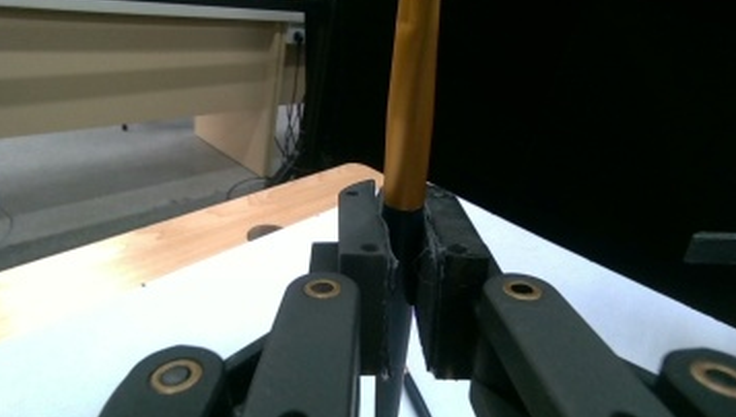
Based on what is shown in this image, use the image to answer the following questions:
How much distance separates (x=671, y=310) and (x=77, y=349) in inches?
20.71

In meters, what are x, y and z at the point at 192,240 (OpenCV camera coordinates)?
(-0.176, 0.032, 0.442)

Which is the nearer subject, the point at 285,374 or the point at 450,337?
the point at 285,374

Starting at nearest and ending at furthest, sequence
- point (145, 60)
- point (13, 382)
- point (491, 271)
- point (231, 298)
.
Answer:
point (491, 271)
point (13, 382)
point (231, 298)
point (145, 60)

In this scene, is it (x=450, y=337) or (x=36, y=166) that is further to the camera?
(x=36, y=166)

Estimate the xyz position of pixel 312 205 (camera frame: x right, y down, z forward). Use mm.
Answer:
(-69, -4, 548)

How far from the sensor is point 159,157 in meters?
2.000

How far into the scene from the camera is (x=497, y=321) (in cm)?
6.8

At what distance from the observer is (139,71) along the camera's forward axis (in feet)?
4.630

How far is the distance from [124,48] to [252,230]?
1.189 metres

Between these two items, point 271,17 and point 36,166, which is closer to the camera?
point 271,17

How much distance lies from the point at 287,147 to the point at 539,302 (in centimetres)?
200.8

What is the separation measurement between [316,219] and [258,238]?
0.065 meters

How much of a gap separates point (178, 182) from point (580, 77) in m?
1.545

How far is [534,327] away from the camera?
0.211ft

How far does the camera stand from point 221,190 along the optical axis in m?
1.852

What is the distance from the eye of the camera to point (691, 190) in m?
0.806

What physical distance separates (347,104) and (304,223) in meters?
0.977

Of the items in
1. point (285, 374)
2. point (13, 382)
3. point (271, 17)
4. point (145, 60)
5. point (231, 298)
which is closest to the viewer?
point (285, 374)

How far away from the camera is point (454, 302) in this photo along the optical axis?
0.081 m

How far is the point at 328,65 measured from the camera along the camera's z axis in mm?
1358

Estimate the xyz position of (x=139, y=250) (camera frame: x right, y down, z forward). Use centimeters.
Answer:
(-21.6, 4.0, 41.1)

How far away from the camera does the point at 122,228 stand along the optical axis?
150.6 centimetres
